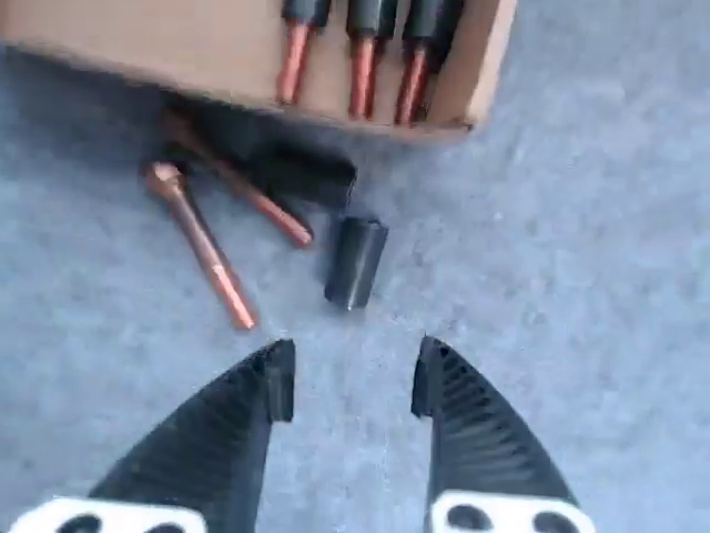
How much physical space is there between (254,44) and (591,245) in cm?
15.4

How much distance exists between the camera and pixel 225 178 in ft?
0.634

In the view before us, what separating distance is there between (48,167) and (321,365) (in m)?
0.138

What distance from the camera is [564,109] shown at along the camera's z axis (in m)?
0.195

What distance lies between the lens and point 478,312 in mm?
206

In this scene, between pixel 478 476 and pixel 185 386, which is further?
pixel 185 386

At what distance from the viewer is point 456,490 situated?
8.0 centimetres

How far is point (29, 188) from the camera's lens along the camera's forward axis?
0.676ft

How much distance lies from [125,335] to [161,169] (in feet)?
0.245

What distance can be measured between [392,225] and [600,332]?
96 mm

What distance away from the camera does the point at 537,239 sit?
0.201 meters

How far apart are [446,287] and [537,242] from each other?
0.040 m

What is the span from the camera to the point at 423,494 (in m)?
0.217

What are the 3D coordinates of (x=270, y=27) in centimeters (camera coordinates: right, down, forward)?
(-3.5, -9.1, 19.1)

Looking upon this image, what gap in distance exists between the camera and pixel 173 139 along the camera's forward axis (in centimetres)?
19.0

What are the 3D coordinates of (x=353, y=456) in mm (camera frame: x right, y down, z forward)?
(-4, 81, 215)

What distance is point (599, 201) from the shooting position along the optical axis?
0.652ft

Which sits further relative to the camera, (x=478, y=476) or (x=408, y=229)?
(x=408, y=229)

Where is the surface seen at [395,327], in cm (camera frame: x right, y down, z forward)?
(1.3, 2.5, 20.7)

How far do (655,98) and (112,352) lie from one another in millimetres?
242

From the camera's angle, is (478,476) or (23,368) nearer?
(478,476)
